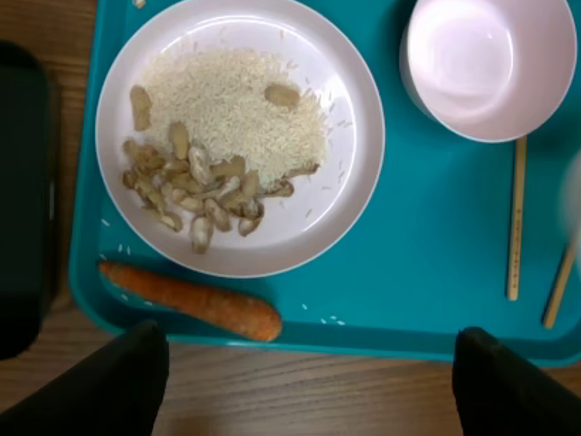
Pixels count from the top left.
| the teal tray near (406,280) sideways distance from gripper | right 72 millimetres |
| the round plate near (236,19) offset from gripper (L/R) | left 50 millimetres |
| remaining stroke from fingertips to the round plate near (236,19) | 247 millimetres |
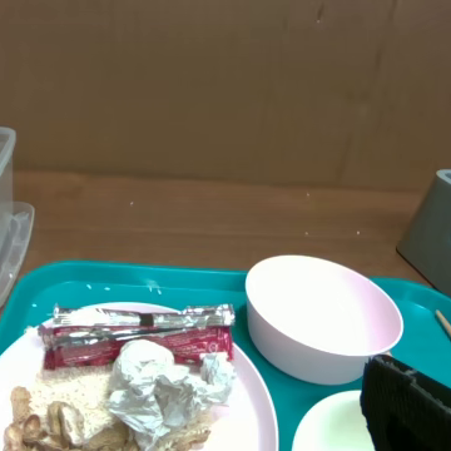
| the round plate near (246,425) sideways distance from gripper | right 49 millimetres |
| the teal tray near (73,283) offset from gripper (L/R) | left 90 millimetres |
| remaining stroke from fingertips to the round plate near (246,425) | 106 millimetres |
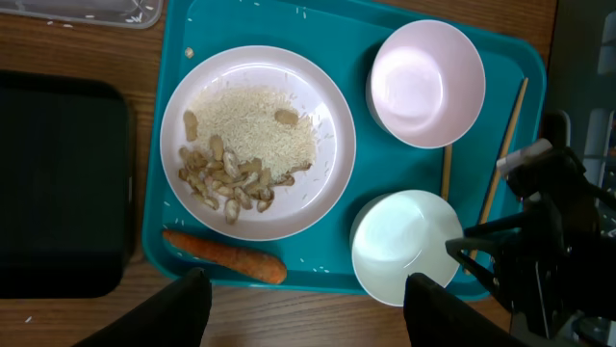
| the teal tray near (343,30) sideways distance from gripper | right 35 millimetres |
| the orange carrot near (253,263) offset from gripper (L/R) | left 53 millimetres |
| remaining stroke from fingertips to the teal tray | 285 millimetres |
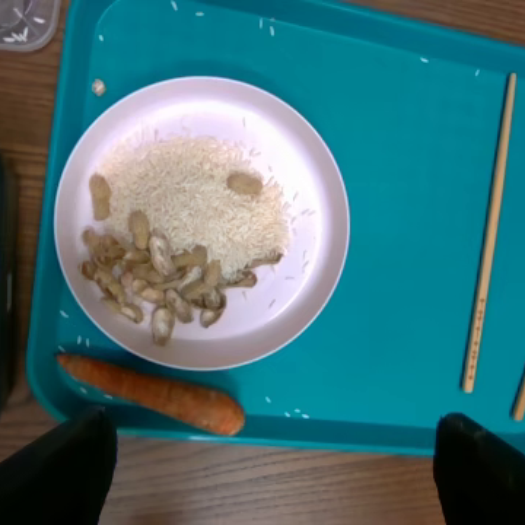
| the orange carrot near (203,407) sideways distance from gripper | left 47 millimetres |
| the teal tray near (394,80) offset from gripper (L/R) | right 83 millimetres |
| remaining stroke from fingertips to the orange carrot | 161 millimetres |
